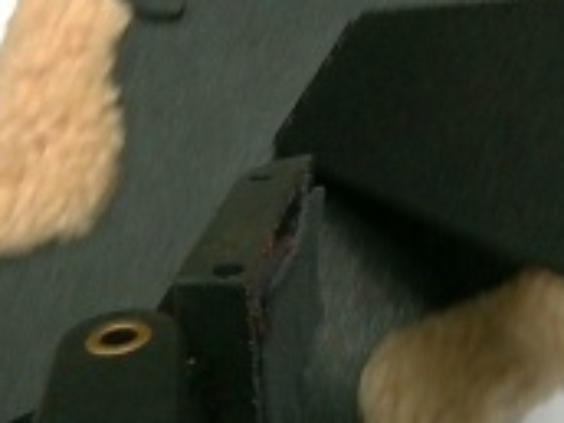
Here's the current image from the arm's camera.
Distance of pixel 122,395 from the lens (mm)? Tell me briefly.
The distance from the camera to pixel 122,395 is 67 mm.
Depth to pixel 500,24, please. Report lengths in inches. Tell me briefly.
Pixel 500,24 is at a depth of 4.7 in.
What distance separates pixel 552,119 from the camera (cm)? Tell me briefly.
The distance from the camera to pixel 552,119 is 10.5 cm.
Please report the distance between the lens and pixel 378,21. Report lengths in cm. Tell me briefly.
Pixel 378,21 is at a depth of 14.2 cm.
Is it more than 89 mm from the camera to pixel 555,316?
Yes
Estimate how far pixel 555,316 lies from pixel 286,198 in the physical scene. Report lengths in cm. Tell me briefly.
The distance of pixel 286,198 from pixel 555,316 is about 6.1 cm.
